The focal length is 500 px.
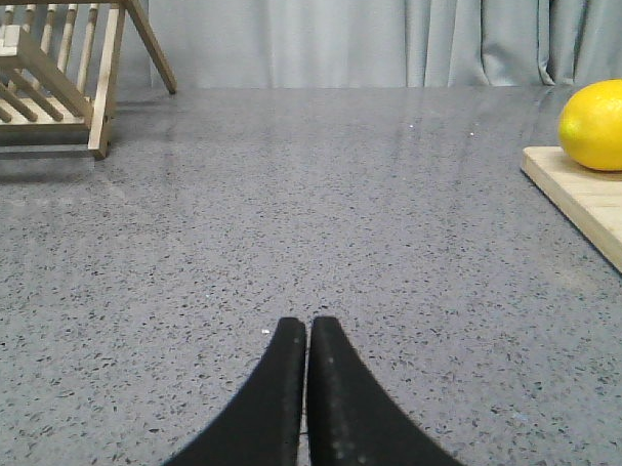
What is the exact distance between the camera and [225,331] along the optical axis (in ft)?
0.82

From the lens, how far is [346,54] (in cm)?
71.1

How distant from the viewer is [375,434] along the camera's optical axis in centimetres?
7.2

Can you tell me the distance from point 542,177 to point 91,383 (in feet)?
1.08

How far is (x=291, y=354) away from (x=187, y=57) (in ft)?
2.29

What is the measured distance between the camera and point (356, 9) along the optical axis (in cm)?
68.1

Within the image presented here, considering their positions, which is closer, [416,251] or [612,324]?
[612,324]

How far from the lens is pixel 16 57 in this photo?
0.35 m

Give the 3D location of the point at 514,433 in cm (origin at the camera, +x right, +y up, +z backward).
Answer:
(7.6, -7.5, -19.5)

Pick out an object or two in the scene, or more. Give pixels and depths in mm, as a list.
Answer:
- wooden rack (53,66): 394 mm
- grey counter (288,209): 369 mm

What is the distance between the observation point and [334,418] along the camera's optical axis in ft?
0.25

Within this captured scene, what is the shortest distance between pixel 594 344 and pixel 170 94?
24.43 inches

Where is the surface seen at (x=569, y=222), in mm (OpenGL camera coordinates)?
(174, 7, -344)

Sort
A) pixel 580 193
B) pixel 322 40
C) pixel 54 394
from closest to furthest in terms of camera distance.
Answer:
pixel 54 394 → pixel 580 193 → pixel 322 40

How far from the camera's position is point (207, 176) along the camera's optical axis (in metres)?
0.43

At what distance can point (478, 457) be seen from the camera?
0.611 feet

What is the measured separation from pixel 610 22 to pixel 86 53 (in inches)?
25.95

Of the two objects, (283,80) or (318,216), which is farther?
(283,80)
